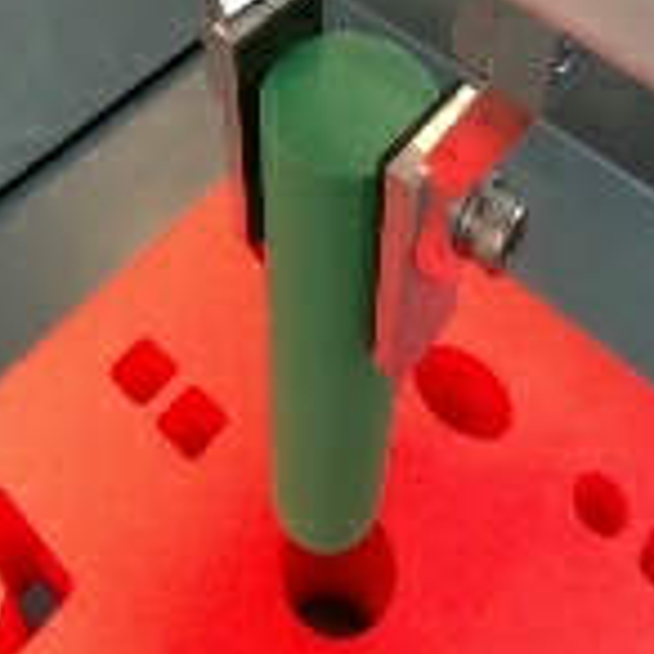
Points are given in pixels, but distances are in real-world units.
Say how far pixel x=548, y=624 is from pixel x=132, y=60. Reply in plain English. Answer: From pixel x=548, y=624 to pixel x=132, y=60 it is 31.6 centimeters.
Pixel x=20, y=468 vs pixel x=481, y=141: how much deeper into the scene is the first? Reply in plain English. Answer: The additional distance from the camera to pixel x=20, y=468, beyond pixel x=481, y=141, is 10.3 centimeters.
what's the real distance pixel x=20, y=468 to pixel x=512, y=535
Reply in plain English. Answer: Pixel x=512, y=535 lies at a distance from pixel x=20, y=468 of about 15.7 centimeters.
Which of pixel x=374, y=109 and pixel x=136, y=226 is at the greater distance from the camera? Reply in plain English. Answer: Between pixel x=374, y=109 and pixel x=136, y=226, the greater distance from the camera belongs to pixel x=136, y=226.
